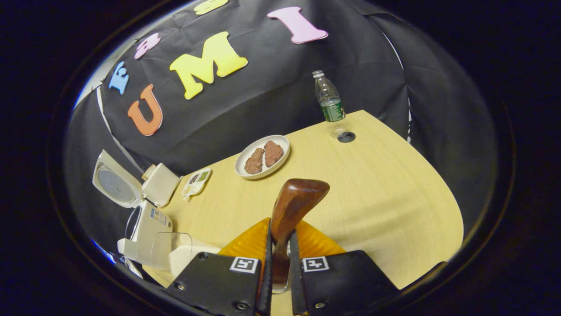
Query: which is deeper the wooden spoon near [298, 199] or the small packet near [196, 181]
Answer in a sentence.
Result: My answer is the small packet.
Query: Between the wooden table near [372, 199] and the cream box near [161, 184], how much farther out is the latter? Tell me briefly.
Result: About 323 mm further away.
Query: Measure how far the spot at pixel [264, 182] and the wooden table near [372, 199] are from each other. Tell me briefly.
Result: Roughly 264 mm in a straight line.
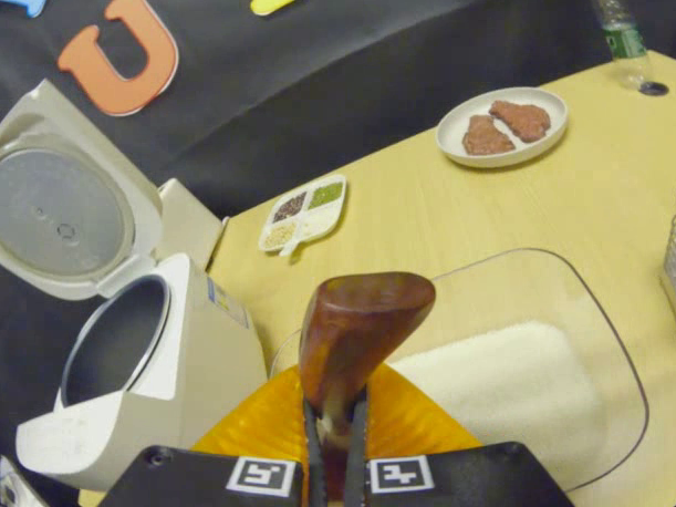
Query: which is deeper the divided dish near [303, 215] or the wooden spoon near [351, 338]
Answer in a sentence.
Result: My answer is the divided dish.
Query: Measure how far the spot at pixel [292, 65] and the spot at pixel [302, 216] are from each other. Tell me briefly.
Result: Roughly 335 mm in a straight line.
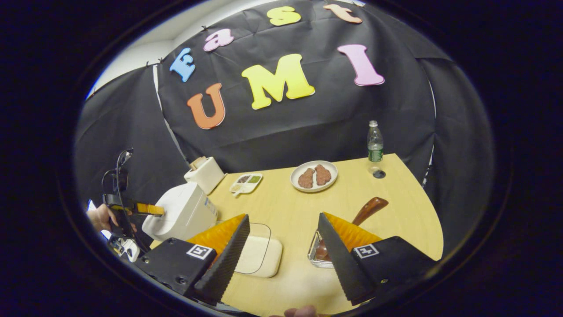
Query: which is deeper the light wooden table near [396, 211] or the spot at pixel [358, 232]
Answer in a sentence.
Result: My answer is the light wooden table near [396, 211].
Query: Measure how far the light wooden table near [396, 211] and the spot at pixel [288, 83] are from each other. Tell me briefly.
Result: Roughly 759 mm in a straight line.
